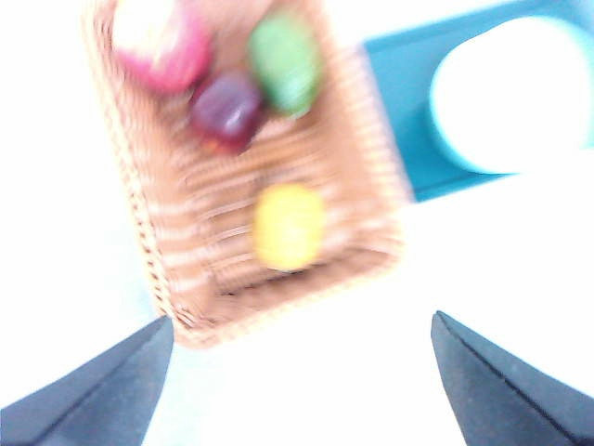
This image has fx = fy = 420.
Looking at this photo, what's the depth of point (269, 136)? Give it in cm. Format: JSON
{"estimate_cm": 39.2}
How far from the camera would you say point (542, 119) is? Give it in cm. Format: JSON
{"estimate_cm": 37.8}
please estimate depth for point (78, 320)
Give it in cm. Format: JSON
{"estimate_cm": 36.2}
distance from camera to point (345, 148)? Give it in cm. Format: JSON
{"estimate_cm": 35.1}
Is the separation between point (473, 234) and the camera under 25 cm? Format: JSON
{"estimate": false}
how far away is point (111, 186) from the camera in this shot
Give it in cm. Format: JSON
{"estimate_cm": 38.5}
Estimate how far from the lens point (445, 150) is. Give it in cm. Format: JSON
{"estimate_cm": 38.5}
